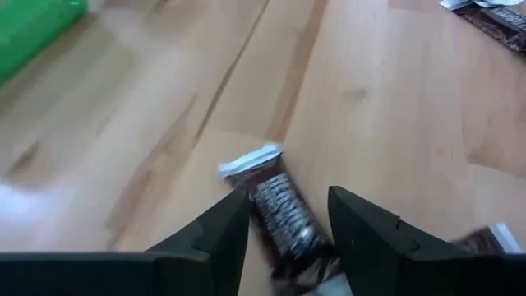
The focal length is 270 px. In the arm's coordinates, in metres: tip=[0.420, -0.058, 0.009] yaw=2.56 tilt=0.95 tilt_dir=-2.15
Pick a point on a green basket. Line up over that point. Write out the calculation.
Green basket: pixel (35, 20)
Where the gripper would land: (289, 200)
Gap right in the image ≈ -0.160 m
Gap up in the image ≈ 0.121 m
Image right, in the arm's axes = (cos(yaw), sin(yaw)) = (cos(2.56), sin(2.56)) = (-0.836, 0.549)
Image up, in the arm's axes = (-sin(yaw), cos(yaw)) = (-0.549, -0.836)
Move = gap right × image right + gap up × image up = -0.160 × (-0.836, 0.549) + 0.121 × (-0.549, -0.836) = (0.067, -0.189) m
New position = tip + move = (0.420, -0.058) + (0.067, -0.189) = (0.487, -0.247) m
Distance to move = √(0.067² + (-0.189)²) = 0.201 m
Lined up before moving (within 0.02 m)? 0.201 ≥ 0.02, so no
